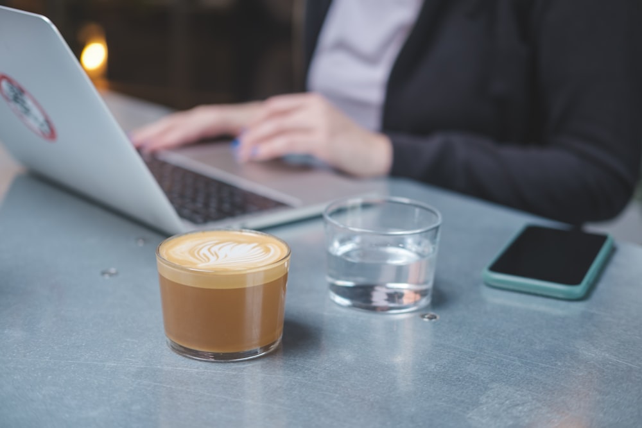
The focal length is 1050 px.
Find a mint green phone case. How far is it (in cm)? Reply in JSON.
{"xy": [548, 285], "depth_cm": 77.5}
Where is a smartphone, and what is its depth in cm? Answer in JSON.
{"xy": [550, 262], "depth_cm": 81.8}
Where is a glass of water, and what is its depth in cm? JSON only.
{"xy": [381, 253], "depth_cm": 75.2}
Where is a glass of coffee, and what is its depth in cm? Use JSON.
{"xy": [223, 292], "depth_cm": 65.0}
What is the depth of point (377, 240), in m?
0.750
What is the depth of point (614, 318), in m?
0.750
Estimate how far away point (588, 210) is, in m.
1.174
